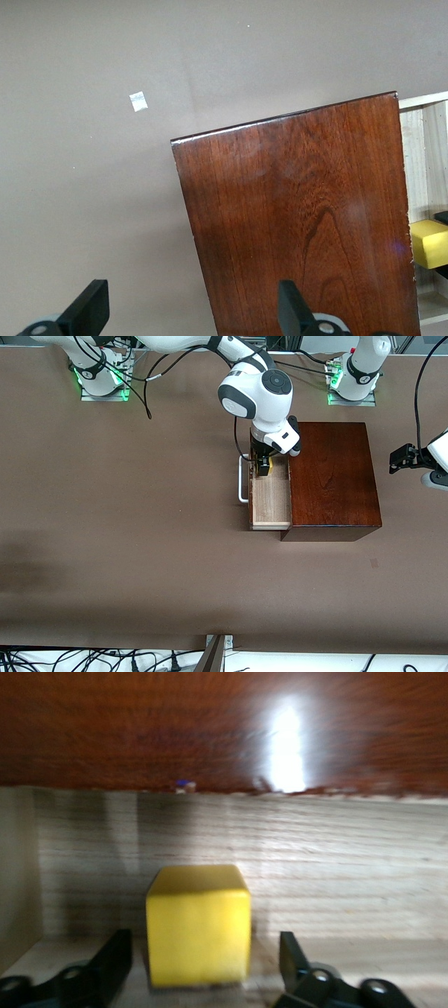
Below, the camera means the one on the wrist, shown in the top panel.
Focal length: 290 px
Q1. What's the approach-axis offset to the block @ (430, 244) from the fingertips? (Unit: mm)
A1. 228 mm

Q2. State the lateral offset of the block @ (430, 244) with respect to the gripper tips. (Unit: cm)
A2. right by 31.1 cm

